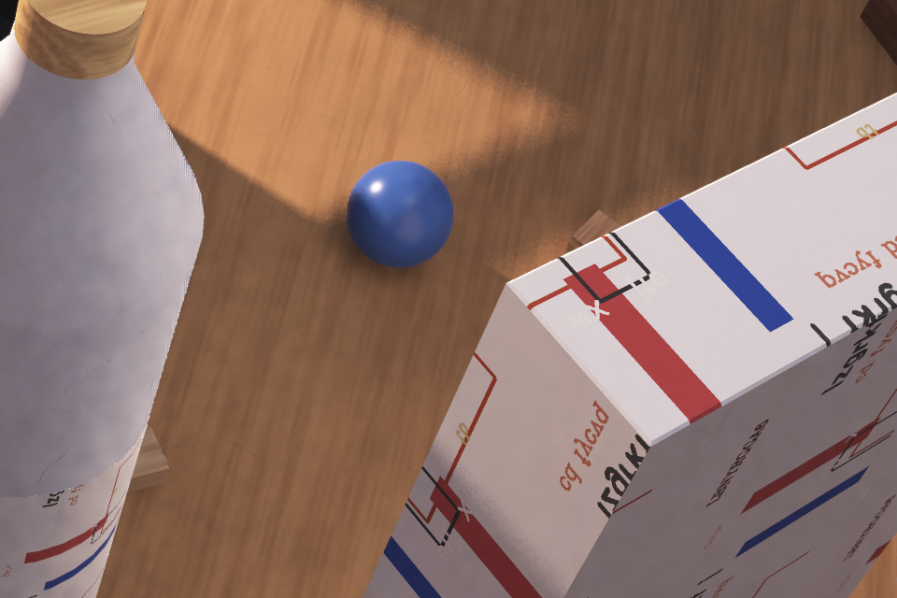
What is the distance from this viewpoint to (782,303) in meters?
0.593

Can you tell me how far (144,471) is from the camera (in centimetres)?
86.4

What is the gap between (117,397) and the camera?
654 mm

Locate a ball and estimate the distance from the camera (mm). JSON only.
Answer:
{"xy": [400, 214], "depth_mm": 938}

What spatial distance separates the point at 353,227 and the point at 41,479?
302 mm

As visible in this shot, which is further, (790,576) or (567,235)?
(567,235)

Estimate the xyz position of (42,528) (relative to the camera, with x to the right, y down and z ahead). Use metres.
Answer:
(-0.116, 0.066, 0.689)

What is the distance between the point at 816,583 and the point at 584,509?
238mm

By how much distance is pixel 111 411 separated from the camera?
65.9 centimetres

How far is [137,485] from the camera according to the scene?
868 millimetres

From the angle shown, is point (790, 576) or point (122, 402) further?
point (790, 576)

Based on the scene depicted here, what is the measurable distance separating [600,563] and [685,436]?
0.172 ft

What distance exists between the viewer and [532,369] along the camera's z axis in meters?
0.578

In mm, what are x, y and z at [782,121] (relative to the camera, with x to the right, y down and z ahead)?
(151, -80, 1087)

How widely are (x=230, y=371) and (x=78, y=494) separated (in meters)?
0.234

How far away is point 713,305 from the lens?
1.923ft

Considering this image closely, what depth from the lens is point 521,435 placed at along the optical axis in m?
0.592

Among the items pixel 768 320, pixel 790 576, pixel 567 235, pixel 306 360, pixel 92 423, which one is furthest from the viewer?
pixel 567 235
